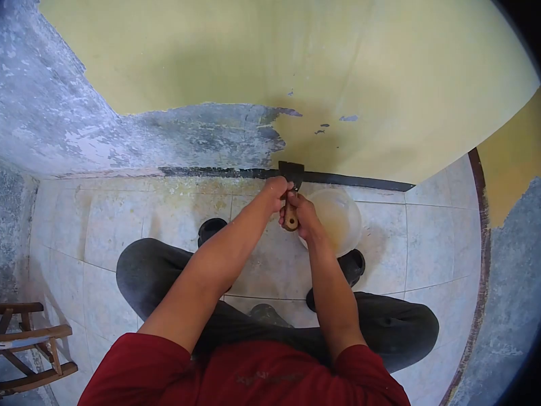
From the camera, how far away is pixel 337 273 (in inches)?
15.93

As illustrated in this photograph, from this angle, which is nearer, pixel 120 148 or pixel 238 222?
pixel 238 222

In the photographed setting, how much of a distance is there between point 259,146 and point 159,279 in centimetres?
43.7

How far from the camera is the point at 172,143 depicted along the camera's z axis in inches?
21.58

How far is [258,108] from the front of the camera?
412 mm

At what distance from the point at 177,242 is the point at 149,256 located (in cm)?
49.3

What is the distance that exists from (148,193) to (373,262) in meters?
1.002

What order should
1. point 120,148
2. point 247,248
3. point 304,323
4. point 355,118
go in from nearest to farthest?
point 247,248 → point 355,118 → point 120,148 → point 304,323

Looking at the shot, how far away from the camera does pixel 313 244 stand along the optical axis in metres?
0.455

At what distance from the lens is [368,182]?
0.783 meters

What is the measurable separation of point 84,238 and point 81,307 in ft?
1.258

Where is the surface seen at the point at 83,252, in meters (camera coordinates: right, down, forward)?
(-0.945, 0.258, 0.713)

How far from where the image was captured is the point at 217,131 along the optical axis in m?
0.501

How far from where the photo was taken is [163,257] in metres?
0.309

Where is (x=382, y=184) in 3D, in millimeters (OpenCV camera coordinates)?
(483, -79, 794)

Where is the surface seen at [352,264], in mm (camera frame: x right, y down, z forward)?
(301, 221, 690)

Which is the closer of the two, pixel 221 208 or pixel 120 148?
pixel 120 148

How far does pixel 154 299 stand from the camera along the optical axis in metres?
0.261

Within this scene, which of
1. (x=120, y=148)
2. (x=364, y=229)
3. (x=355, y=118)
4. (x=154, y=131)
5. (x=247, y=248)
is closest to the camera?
(x=247, y=248)

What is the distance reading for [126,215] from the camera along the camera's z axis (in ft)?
2.534

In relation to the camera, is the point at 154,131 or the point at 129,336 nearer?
the point at 129,336

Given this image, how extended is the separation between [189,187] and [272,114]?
0.524m

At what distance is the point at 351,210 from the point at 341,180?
197mm
